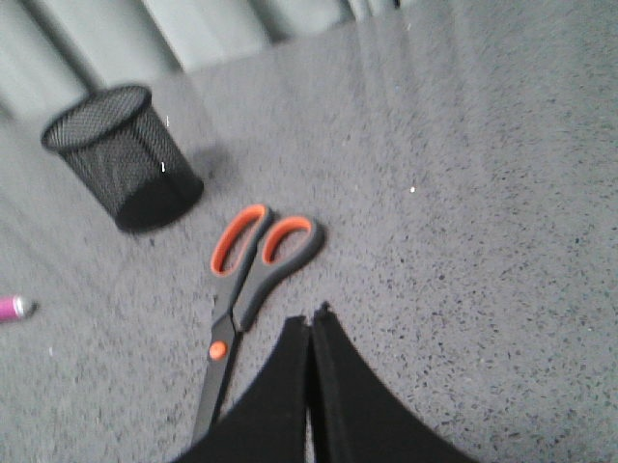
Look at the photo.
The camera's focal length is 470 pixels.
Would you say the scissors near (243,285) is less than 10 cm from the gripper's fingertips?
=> no
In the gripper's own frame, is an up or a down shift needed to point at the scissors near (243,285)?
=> down
